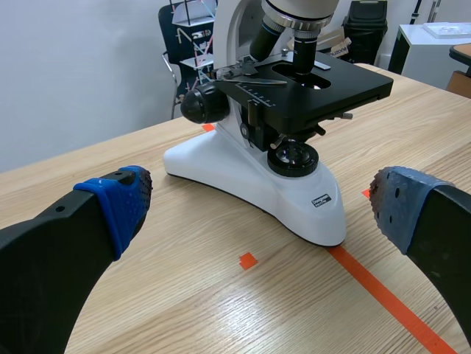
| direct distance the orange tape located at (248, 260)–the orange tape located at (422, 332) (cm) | 19 |
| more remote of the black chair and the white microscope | black chair |
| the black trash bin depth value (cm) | 208 |
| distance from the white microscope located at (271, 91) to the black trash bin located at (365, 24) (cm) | 227 |
